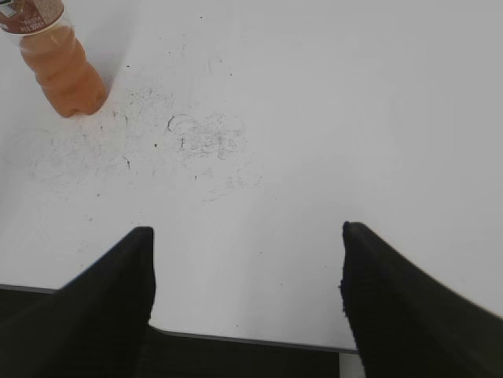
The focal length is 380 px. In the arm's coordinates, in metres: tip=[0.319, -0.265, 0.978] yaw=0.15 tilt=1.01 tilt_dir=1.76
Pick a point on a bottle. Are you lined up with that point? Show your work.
Bottle: pixel (37, 24)
Going straight down, the gripper lands at: (262, 359)
Gap right in the image ≈ -0.184 m
Gap up in the image ≈ 0.251 m
Image right, in the arm's axes = (cos(yaw), sin(yaw)) = (cos(0.15), sin(0.15)) = (0.989, 0.149)
Image up, in the arm's axes = (-sin(yaw), cos(yaw)) = (-0.149, 0.989)
Move = gap right · image right + gap up · image up = -0.184 · (0.989, 0.149) + 0.251 · (-0.149, 0.989) = (-0.219, 0.221) m
Target = tip + move = (0.319, -0.265) + (-0.219, 0.221) = (0.100, -0.044) m
Length of the move = √((-0.219)² + 0.221²) = 0.311 m
Lined up (within 0.02 m)? 0.311 ≥ 0.02, so no
